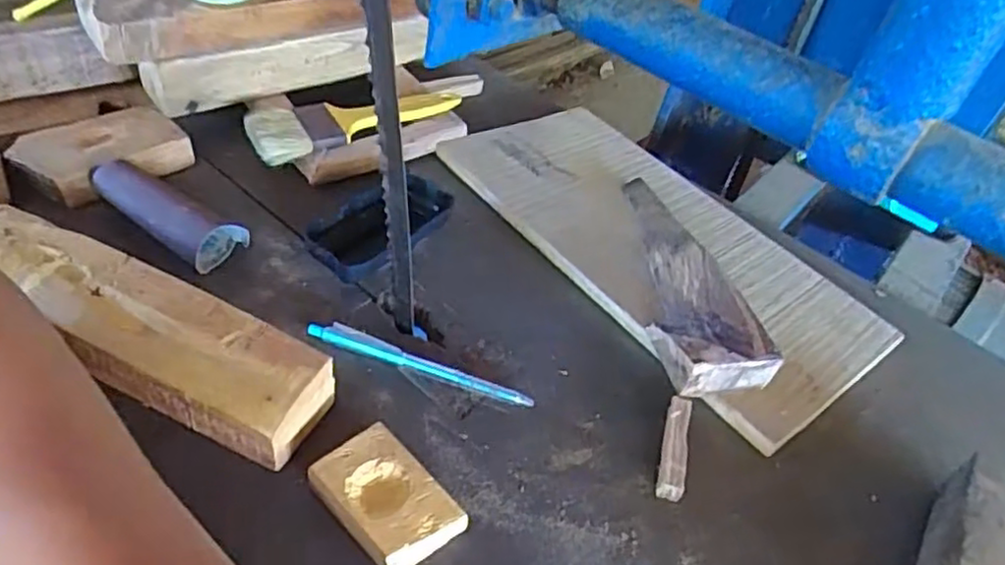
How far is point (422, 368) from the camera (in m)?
0.399
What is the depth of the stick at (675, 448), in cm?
39.1
